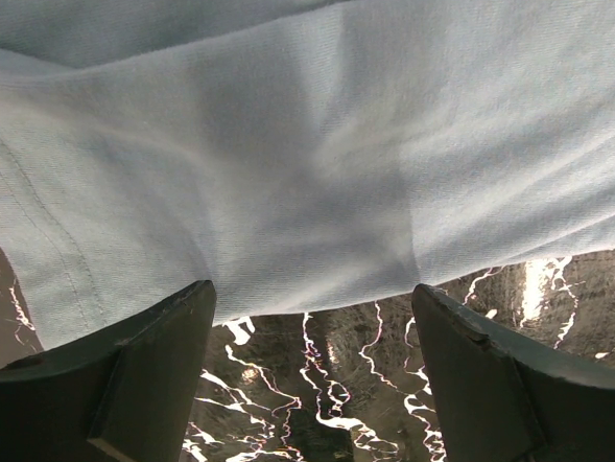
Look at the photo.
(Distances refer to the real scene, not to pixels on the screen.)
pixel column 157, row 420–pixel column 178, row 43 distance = 9.8 centimetres
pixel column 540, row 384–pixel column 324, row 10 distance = 9.7 centimetres
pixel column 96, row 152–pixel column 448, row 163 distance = 11.3 centimetres
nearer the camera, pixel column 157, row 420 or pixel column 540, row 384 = Pixel column 540, row 384
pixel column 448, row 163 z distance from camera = 13.8 centimetres
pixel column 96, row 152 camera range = 12.6 centimetres
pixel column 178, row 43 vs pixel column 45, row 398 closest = Pixel column 45, row 398
